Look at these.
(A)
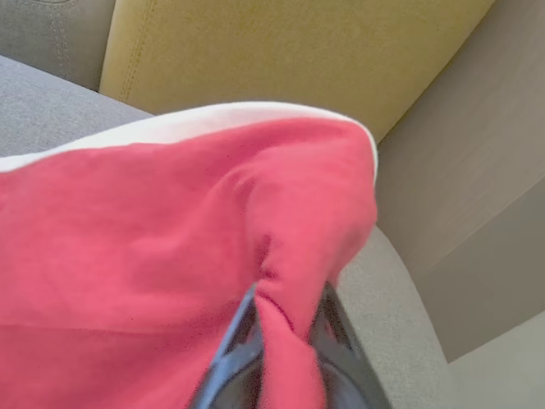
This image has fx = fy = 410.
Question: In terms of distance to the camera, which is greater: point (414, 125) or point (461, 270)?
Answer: Point (414, 125) is farther.

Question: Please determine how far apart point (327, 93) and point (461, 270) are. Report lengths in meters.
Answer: Roughly 0.227 metres in a straight line.

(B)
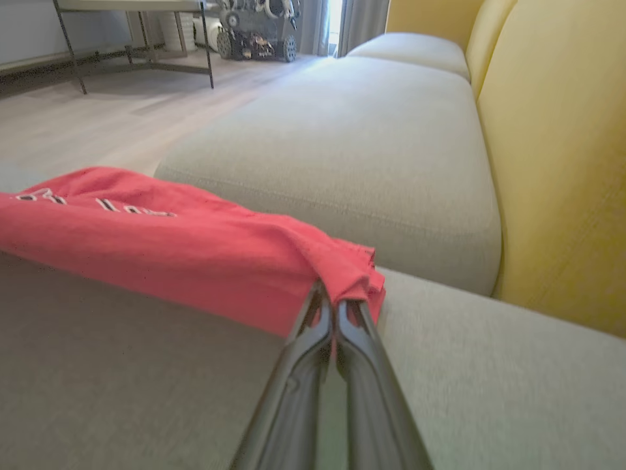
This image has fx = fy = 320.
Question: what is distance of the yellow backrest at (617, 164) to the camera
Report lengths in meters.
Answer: Somewhere near 0.281 metres.

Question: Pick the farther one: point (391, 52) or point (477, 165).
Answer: Point (391, 52) lies farther out.

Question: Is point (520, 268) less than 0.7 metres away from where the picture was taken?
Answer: Yes.

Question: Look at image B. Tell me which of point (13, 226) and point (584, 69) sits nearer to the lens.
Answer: Pretty sure it's point (13, 226).

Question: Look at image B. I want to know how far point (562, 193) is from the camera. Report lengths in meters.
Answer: I'd estimate 0.345 metres.

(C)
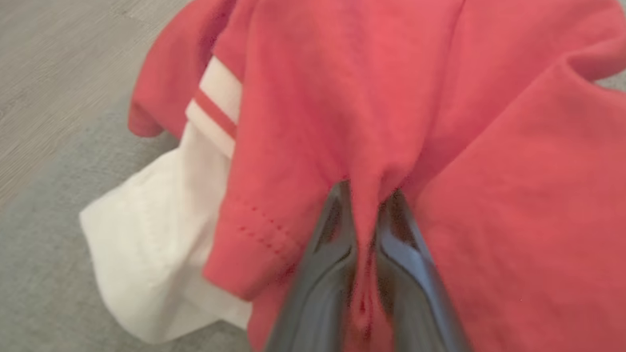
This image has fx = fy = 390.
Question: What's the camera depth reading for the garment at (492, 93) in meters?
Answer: 0.104 metres.

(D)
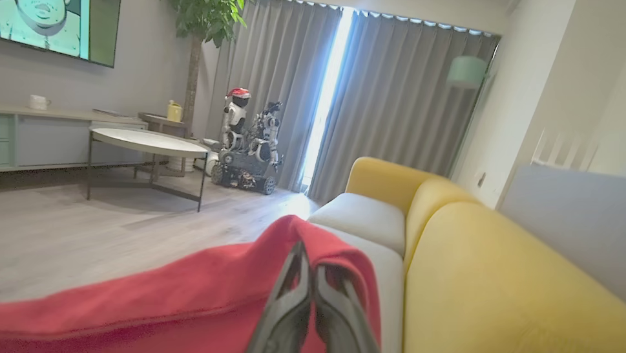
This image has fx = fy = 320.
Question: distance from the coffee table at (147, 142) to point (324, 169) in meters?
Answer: I'd say 2.106 metres.

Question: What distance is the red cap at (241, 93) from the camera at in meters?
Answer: 3.759 metres from the camera.

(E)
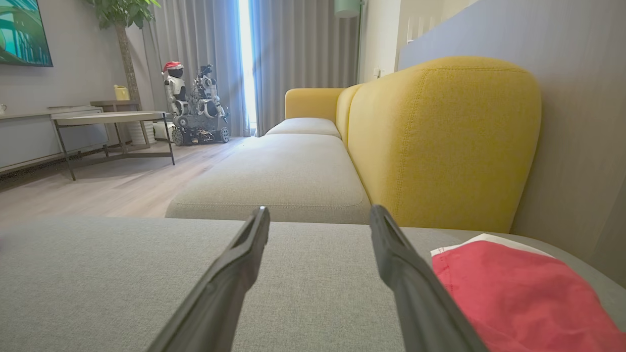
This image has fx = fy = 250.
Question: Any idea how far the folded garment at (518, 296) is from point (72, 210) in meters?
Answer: It comes to 1.920 metres.

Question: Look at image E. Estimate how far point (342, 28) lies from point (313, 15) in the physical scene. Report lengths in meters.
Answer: 0.400 metres or so.

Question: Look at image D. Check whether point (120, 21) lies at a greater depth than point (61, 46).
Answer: Yes.

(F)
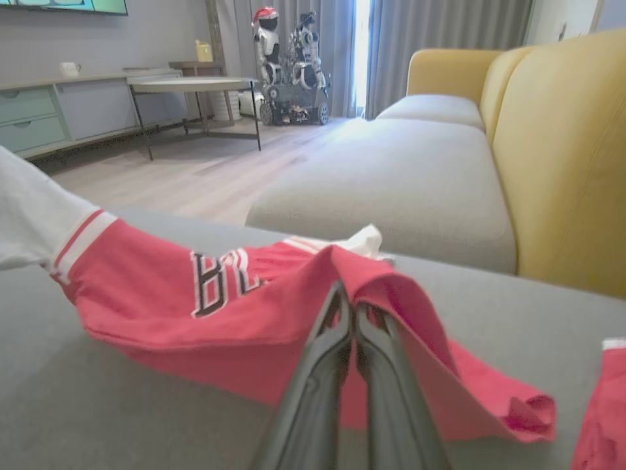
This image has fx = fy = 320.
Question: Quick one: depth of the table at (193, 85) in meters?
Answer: It's 2.025 metres away.

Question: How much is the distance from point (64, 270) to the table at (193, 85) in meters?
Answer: My estimate is 2.059 metres.

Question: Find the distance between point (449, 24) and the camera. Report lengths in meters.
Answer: Close to 3.011 metres.

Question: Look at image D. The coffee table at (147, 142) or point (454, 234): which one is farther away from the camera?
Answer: I think the coffee table at (147, 142).

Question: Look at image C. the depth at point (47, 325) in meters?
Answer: Estimated at 0.120 metres.

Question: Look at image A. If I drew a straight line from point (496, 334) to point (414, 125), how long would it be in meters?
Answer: Roughly 0.328 metres.

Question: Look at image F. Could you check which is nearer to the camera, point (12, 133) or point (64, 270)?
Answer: Point (64, 270) is the nearer one.

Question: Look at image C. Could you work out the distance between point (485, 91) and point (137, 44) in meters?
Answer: Close to 0.756 metres.

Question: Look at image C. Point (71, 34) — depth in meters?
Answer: That's 0.746 metres.

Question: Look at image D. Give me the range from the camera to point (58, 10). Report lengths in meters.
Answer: 2.180 metres, roughly.

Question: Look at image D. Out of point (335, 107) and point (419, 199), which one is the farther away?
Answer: That would be point (335, 107).

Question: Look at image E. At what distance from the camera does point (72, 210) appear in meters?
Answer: 1.354 metres.

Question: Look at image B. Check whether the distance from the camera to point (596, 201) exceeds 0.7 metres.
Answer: No.

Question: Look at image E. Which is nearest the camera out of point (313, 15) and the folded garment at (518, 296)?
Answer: The folded garment at (518, 296) is in front.

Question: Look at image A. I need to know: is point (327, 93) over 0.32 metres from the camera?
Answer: Yes.

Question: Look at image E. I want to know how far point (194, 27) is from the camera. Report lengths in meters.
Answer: Point (194, 27) sits about 3.516 metres away.

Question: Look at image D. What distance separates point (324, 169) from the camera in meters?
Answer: Estimated at 3.827 metres.

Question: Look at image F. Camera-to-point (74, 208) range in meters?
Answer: I'd estimate 0.267 metres.

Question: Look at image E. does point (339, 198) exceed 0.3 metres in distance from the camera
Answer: Yes.

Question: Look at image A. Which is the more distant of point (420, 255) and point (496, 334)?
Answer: It's point (496, 334).

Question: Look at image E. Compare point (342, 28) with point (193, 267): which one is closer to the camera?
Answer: Point (193, 267).

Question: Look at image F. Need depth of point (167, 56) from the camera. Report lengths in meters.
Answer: It's about 3.071 metres away.

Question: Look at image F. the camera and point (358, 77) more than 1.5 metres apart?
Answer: Yes.

